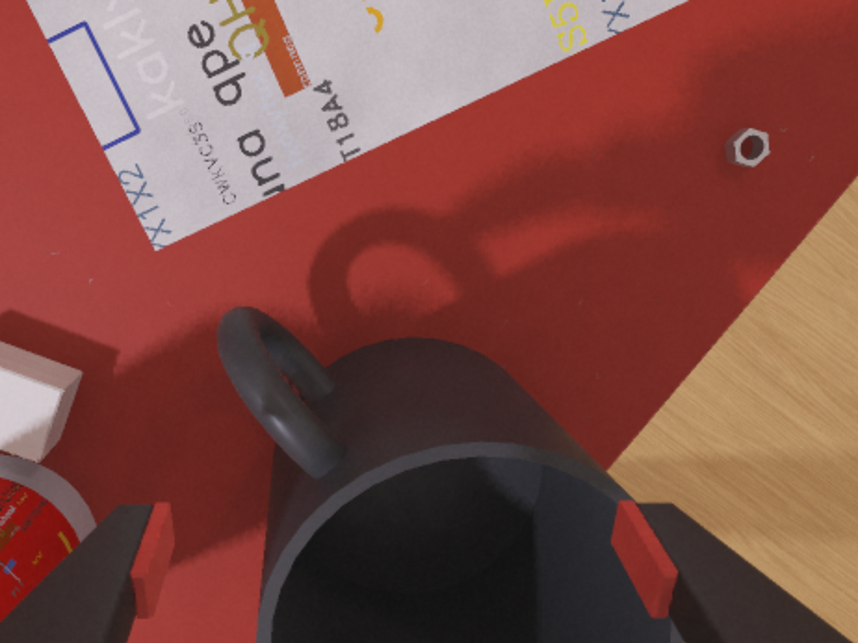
Tell me the gap between the fingertips and the block. Measure in m. Digits only.
=> 0.132
Need to align with point x=192, y=65: what's my horizontal and vertical correction (m)?
=> left 0.049, then up 0.063
Give the straight-line distance between the nut and the tool tip. Measure in m. Digits only.
=> 0.168
Where does the mug sit, left or right, with respect to the gripper?
=> right
